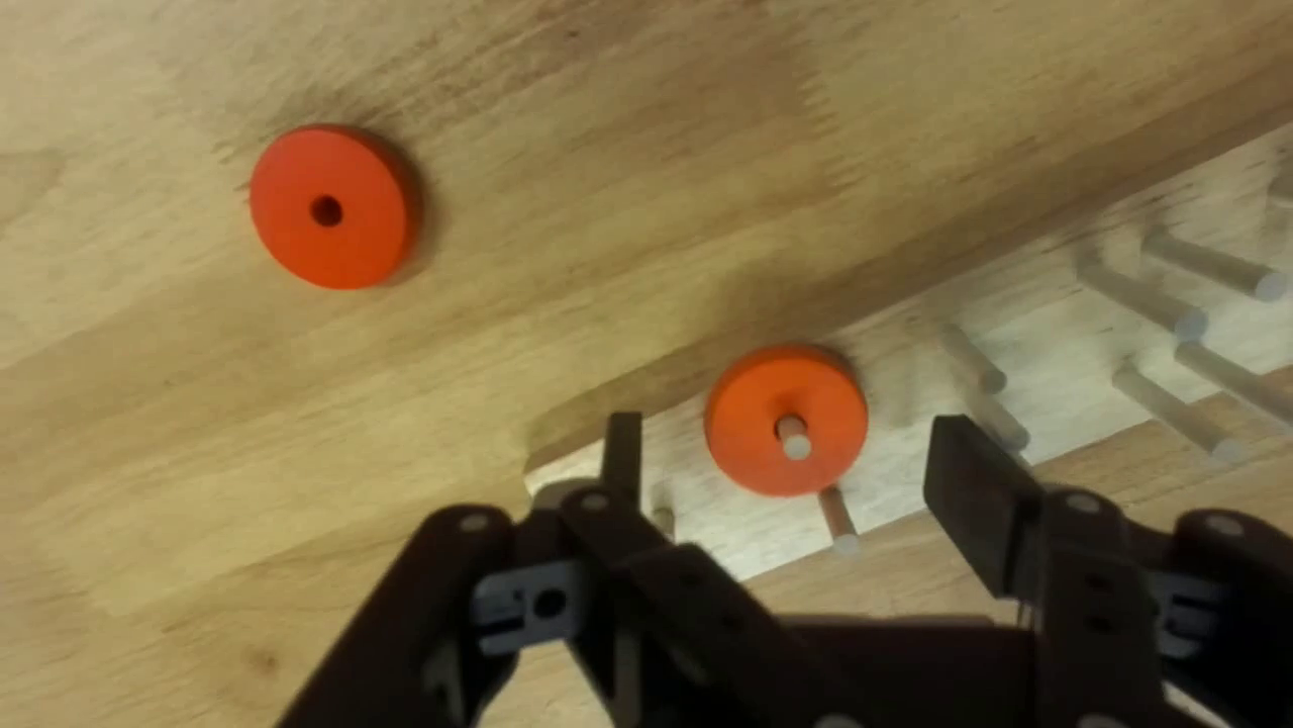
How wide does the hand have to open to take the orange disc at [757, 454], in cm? 3.8 cm
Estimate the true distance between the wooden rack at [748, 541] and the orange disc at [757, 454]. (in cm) 3.1 cm
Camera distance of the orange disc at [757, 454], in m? 0.176 m
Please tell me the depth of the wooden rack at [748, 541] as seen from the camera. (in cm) 19.4 cm
